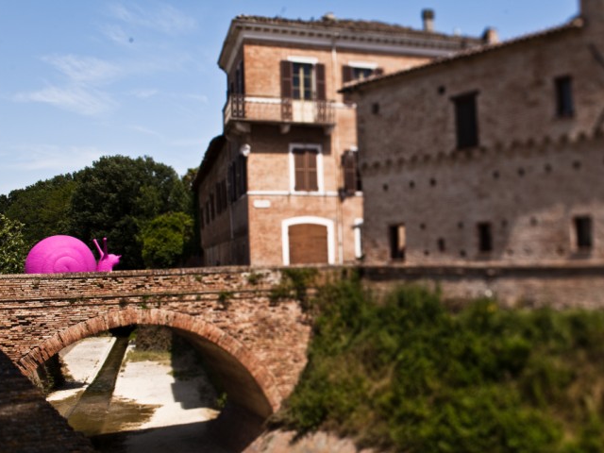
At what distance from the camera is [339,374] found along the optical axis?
57.7ft

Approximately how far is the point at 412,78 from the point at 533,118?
156 inches

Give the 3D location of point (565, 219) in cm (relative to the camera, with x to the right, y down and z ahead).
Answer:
(618, -17, 1478)

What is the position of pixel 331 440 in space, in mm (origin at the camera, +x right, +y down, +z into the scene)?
(786, 5646, 16757)

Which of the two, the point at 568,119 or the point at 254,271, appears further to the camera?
the point at 254,271

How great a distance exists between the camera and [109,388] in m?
32.2

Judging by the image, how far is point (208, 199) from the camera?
3802cm

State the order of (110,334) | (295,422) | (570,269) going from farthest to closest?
(110,334), (295,422), (570,269)

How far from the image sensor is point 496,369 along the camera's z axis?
1401 centimetres

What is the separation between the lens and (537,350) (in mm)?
13621

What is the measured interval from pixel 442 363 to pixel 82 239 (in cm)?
4757

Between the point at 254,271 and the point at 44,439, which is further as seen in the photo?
the point at 254,271

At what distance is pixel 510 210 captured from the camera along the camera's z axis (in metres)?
15.8

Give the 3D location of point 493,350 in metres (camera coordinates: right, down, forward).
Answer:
(4.31, 2.80, 14.26)

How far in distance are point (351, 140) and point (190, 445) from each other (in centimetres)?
1339

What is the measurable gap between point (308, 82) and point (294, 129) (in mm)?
1943

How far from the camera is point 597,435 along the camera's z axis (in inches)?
471

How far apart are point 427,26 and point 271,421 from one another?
17.7 meters

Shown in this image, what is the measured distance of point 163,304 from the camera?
18.5 meters

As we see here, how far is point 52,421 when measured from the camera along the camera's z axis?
14955 millimetres

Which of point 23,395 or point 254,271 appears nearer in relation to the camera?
point 23,395

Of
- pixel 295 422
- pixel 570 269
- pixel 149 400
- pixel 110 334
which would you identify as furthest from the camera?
pixel 110 334

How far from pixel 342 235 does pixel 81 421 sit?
13339mm
